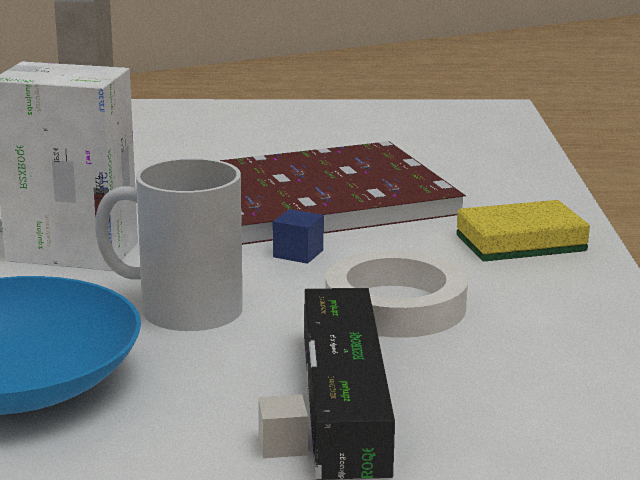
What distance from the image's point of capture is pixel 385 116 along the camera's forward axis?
57.05 inches

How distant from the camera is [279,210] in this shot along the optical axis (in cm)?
111.9

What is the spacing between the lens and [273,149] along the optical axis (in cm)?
133.5

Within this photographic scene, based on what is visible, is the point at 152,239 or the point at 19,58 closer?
the point at 152,239

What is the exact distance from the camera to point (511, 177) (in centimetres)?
126.0

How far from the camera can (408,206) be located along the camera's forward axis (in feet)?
3.748

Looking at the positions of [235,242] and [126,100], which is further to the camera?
[126,100]

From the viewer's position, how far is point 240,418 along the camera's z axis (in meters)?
0.823

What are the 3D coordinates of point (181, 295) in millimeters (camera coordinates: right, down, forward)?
(-100, 40, 929)

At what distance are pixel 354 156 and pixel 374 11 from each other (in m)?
3.704

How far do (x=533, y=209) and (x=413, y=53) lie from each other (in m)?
3.762

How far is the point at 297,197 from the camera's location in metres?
1.150

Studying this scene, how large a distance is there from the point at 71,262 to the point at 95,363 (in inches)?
7.43

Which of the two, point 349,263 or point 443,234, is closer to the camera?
point 349,263

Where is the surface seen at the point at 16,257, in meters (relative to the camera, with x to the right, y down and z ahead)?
(-0.249, 0.014, 1.052)

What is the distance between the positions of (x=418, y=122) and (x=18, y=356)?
66.0cm

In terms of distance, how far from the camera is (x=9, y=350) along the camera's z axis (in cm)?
90.0
